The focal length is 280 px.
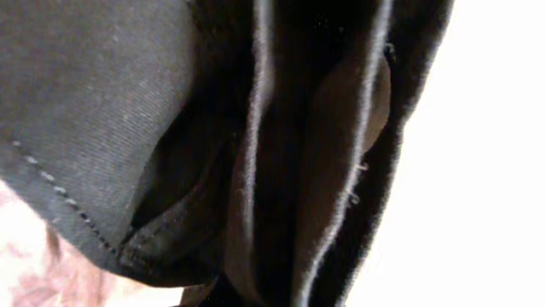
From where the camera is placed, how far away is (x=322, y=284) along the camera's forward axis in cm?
6.5

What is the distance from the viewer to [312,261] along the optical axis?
6.7 cm

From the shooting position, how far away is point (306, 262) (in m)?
0.068

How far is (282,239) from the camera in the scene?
78 mm
